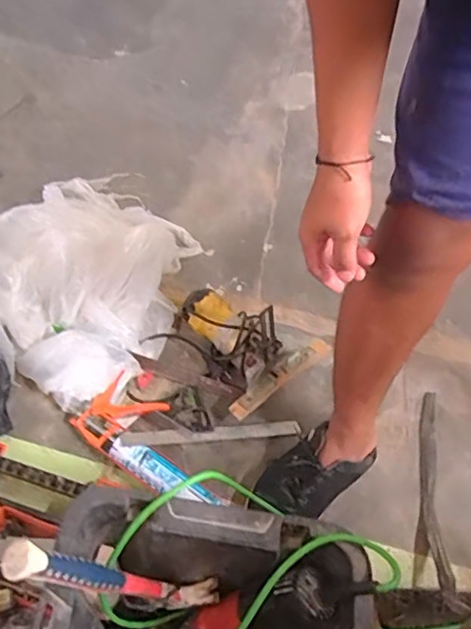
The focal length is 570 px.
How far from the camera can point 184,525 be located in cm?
59.3

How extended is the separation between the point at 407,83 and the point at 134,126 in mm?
1133

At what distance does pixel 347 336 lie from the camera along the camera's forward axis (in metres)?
0.76

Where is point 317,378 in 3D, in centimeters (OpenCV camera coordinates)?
(14.5, 11.8, 105.9)

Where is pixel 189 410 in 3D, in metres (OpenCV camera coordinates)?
(-0.079, 0.162, 0.948)

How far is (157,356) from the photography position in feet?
3.32

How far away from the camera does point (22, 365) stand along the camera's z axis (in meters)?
0.92

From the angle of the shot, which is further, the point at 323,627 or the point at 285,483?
the point at 285,483

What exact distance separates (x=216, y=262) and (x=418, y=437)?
1.676 ft

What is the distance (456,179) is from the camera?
0.55 meters

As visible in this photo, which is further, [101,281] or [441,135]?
[101,281]

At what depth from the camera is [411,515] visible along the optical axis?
0.90m

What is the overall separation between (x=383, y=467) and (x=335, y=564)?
1.073ft

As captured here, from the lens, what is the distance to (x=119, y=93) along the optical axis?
5.339ft

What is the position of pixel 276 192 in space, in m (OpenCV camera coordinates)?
(0.089, -0.283, 1.379)

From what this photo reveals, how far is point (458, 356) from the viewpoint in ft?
3.71

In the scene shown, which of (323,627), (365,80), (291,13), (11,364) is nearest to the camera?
(365,80)

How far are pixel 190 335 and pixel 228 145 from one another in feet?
2.09

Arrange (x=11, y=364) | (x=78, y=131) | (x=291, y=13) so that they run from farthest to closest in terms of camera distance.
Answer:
(x=291, y=13), (x=78, y=131), (x=11, y=364)

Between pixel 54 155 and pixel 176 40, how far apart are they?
669 millimetres

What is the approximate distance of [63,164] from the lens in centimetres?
143.1

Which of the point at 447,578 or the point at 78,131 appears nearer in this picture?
the point at 447,578

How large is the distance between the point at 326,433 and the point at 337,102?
50.6 centimetres
